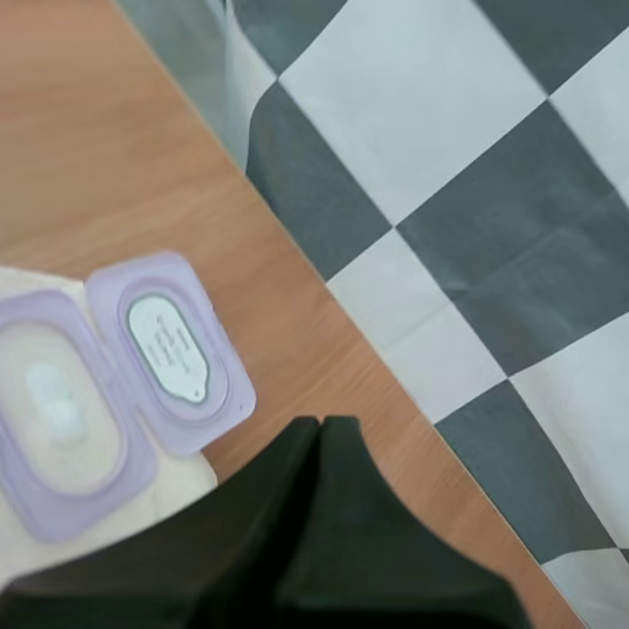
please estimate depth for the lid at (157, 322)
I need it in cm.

31.6 cm

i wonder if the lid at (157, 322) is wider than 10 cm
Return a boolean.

false

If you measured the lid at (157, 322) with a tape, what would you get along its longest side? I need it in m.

0.110 m

